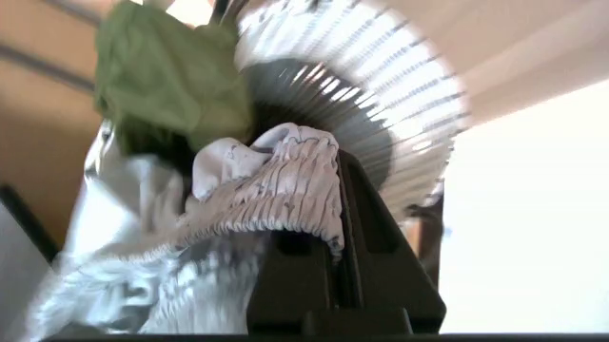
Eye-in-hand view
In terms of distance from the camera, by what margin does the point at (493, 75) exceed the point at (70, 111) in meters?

0.103 meters

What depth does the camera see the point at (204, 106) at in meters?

0.280 meters

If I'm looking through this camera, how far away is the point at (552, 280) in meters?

0.662 meters

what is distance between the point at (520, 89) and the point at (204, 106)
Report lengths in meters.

0.774 meters

